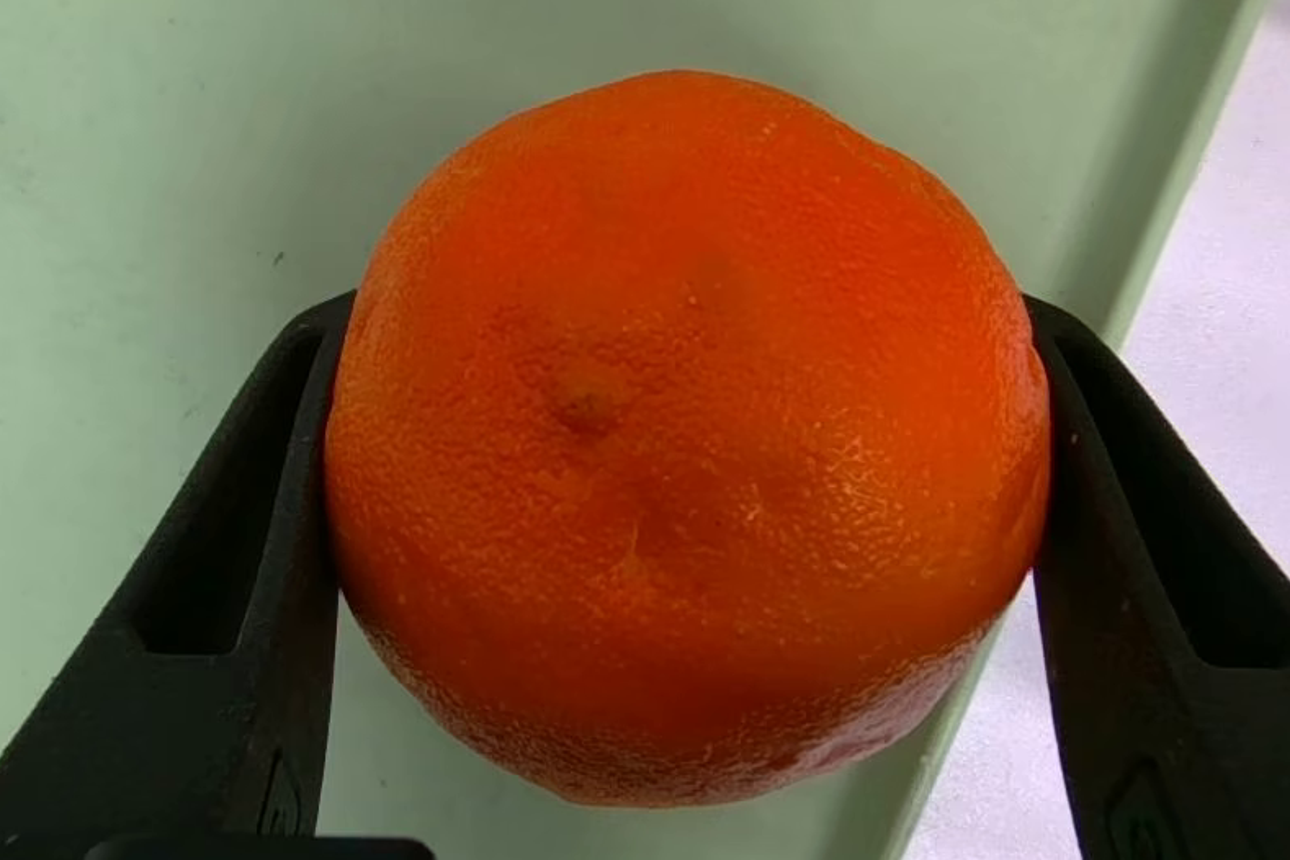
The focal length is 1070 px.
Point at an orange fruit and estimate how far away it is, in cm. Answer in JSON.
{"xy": [690, 432], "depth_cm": 8.2}
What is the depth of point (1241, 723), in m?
0.071
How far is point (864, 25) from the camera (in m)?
0.153
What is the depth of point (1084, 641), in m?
0.091
